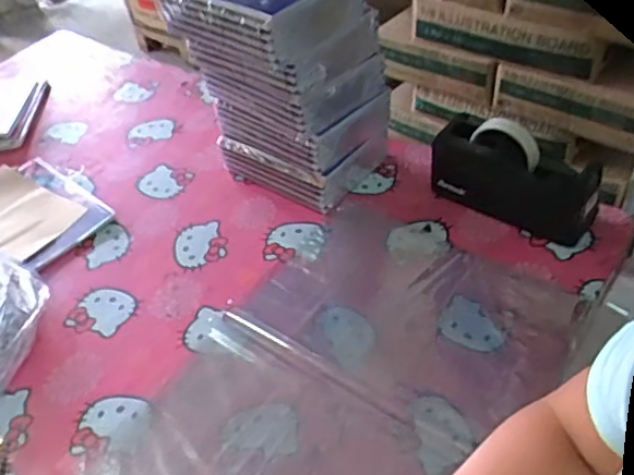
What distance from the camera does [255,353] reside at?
706mm

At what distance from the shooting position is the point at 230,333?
0.73 meters

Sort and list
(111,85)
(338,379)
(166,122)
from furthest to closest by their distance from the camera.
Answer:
(111,85) → (166,122) → (338,379)

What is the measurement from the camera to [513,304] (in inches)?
27.96

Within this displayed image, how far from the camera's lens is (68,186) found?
3.117ft

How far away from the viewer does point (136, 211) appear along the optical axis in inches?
35.66

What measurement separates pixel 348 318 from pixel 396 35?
145.7 centimetres

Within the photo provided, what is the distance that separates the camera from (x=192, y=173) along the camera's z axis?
37.55 inches

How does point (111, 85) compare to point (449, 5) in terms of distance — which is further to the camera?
point (449, 5)

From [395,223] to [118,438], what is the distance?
42.0 cm

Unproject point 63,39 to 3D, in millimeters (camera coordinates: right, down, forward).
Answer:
(-516, -404, 1277)

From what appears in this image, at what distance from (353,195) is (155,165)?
12.72 inches

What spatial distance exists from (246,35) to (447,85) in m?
1.26

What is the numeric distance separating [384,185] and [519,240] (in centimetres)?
20.6

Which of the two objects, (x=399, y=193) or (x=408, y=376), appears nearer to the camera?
(x=408, y=376)

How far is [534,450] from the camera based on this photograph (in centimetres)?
43.0

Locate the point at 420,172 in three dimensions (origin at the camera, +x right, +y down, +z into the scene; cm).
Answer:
(14.9, -9.4, 90.3)

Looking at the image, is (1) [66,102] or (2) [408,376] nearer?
(2) [408,376]

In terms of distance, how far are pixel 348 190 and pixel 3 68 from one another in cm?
75.7

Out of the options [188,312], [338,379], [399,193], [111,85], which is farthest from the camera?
[111,85]

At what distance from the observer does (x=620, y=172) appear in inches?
62.36

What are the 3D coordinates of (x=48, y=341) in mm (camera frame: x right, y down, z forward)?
(-323, 126, 754)

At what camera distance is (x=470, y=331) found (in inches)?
27.32
